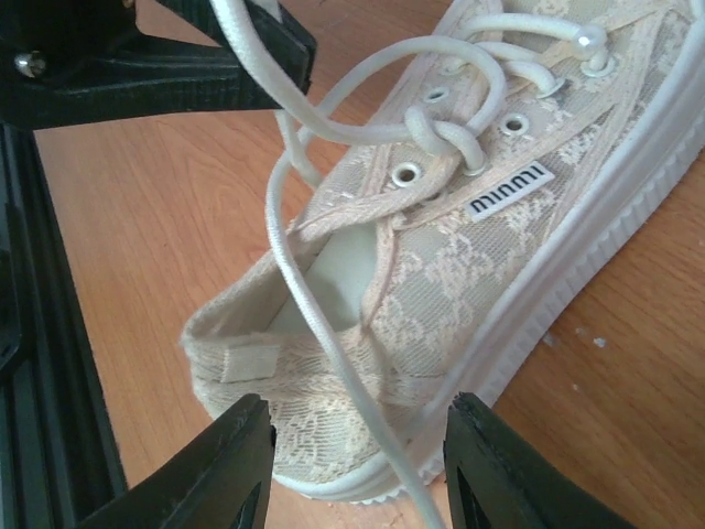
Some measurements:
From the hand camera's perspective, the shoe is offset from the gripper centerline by 5.0 centimeters up.
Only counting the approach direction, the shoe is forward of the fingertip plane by 5.7 centimeters.
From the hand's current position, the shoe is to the right.
